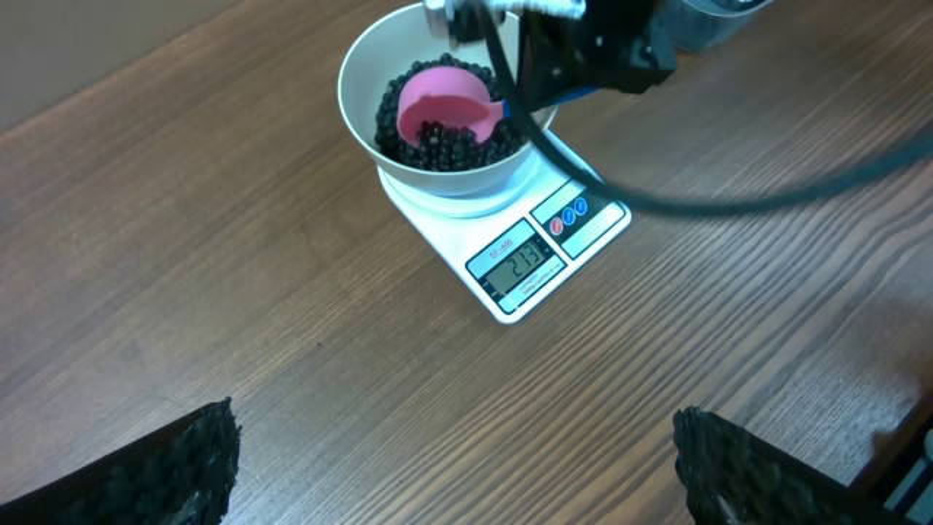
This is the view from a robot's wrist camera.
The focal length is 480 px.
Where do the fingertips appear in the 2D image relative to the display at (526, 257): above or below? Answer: Below.
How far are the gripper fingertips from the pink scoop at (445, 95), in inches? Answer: Roughly 12 inches.
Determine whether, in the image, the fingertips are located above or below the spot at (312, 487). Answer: Above.
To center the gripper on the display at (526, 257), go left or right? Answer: Right.
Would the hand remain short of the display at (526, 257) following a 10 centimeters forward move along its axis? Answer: Yep.
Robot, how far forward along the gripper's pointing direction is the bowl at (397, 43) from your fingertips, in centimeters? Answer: Roughly 36 centimeters.
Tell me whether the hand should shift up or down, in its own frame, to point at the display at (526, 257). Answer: Down.
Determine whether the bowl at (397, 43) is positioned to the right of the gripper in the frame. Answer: Nope.
